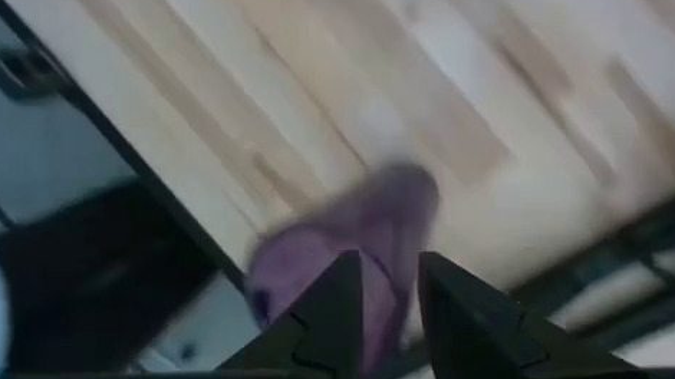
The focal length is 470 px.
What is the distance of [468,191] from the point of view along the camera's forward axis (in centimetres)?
34.8

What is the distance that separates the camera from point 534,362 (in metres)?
0.060

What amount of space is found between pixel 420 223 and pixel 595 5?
17.2cm

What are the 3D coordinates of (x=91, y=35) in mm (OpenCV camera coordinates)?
(-228, -143, 442)

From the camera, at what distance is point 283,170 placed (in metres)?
0.407

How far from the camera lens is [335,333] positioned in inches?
2.64

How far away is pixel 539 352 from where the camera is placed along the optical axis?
0.062m

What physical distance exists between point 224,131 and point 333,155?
0.105 metres

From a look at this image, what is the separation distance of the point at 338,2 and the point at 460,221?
0.188m

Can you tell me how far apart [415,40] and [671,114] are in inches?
6.70

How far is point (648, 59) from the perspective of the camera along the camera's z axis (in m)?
0.276

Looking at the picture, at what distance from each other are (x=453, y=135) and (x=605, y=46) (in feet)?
0.366

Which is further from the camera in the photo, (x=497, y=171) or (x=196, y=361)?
(x=196, y=361)

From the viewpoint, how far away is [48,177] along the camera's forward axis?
1.881 metres

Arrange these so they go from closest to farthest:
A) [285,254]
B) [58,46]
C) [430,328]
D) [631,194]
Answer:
[430,328] < [285,254] < [631,194] < [58,46]

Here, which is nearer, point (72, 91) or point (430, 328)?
point (430, 328)

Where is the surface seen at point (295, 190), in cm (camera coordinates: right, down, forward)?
(-3.6, 0.1, 40.9)

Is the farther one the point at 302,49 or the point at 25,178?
the point at 25,178

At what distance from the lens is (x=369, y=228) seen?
0.807 feet

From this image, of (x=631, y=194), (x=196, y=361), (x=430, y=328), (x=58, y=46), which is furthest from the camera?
(x=196, y=361)

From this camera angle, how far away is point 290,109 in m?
0.386

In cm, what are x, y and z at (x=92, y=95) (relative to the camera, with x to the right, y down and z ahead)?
(-23.9, -9.2, 46.6)

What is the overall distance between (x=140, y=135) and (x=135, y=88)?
0.149 feet
